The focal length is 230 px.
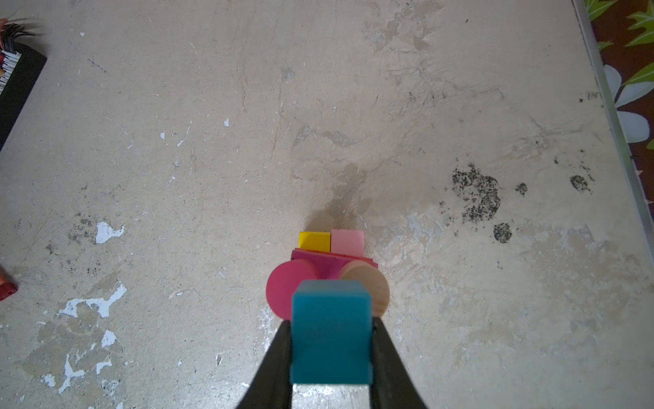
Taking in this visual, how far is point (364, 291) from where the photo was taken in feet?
0.281

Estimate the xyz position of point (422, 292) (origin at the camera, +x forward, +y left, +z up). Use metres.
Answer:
(0.224, -0.094, -0.082)

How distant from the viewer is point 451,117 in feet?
0.819

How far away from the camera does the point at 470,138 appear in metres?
0.246

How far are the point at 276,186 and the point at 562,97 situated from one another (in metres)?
0.324

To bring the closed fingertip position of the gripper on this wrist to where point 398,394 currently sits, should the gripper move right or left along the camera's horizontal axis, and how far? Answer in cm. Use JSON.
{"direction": "right", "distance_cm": 2.0}

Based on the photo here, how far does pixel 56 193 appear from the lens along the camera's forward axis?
0.247 meters

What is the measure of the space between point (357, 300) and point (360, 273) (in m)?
0.047

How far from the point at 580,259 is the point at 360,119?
255mm

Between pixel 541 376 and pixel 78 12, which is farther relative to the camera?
pixel 78 12

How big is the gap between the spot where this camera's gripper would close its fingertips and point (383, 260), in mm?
147

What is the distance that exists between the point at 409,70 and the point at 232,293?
29.3 cm

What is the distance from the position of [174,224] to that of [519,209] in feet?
1.165

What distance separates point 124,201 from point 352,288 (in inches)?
10.78

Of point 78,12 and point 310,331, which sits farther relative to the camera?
point 78,12

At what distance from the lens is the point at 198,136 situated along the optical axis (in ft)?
0.829

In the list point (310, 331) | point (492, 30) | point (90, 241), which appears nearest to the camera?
point (310, 331)

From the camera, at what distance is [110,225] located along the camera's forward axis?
24.0cm

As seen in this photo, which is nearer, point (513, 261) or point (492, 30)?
point (513, 261)

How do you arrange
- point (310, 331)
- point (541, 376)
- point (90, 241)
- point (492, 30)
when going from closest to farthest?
point (310, 331) < point (541, 376) < point (90, 241) < point (492, 30)

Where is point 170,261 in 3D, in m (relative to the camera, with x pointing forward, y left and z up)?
(0.234, 0.158, -0.056)

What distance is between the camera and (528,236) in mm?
230

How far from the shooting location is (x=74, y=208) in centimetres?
24.4

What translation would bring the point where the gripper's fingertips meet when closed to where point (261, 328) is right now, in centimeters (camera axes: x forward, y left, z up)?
(12.9, 6.1, -6.3)

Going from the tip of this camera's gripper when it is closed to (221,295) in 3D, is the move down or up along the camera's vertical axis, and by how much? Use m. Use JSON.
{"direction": "down", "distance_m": 0.035}

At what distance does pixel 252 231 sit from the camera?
0.776 ft

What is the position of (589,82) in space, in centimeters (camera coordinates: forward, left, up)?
(25.2, -29.0, 12.5)
